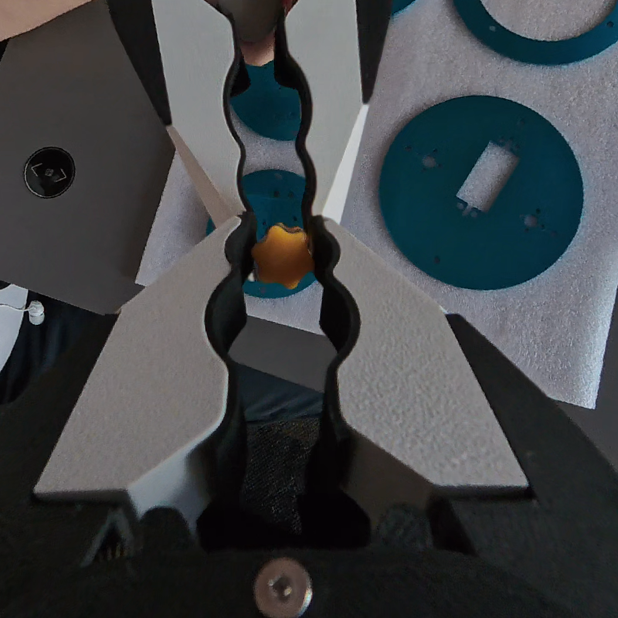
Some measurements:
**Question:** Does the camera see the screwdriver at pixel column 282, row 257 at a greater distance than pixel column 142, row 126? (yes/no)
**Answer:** no

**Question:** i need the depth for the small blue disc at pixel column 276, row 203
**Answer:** 284 millimetres

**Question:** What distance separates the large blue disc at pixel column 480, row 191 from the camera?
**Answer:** 287 millimetres

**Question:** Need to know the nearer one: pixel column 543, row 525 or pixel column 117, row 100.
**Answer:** pixel column 543, row 525

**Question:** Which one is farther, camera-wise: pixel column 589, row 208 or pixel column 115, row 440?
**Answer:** pixel column 589, row 208

